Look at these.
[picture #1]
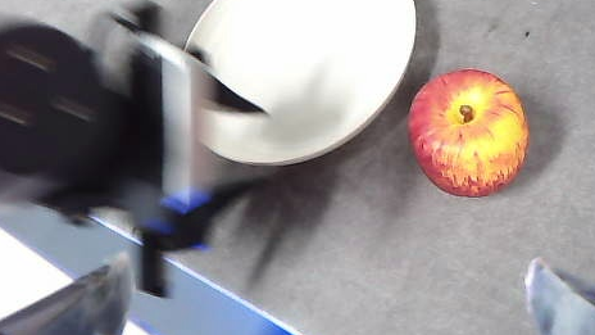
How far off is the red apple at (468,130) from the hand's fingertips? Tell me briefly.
Looks like 20.9 centimetres.
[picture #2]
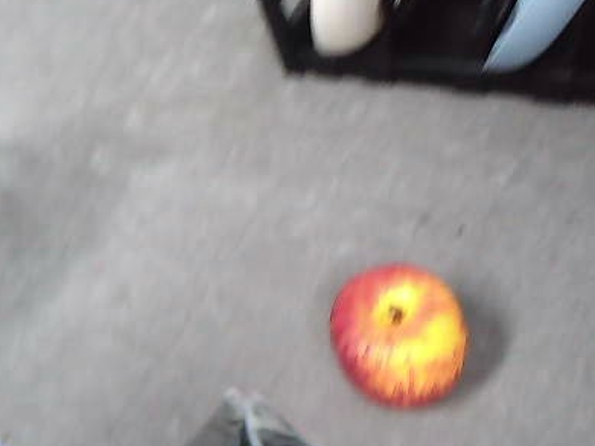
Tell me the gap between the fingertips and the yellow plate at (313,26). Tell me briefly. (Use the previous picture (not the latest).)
37.8 centimetres from the fingertips.
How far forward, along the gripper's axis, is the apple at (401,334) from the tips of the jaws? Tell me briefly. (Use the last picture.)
19.0 centimetres from the fingertips.
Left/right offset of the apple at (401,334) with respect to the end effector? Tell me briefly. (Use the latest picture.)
It's 7.7 centimetres right.
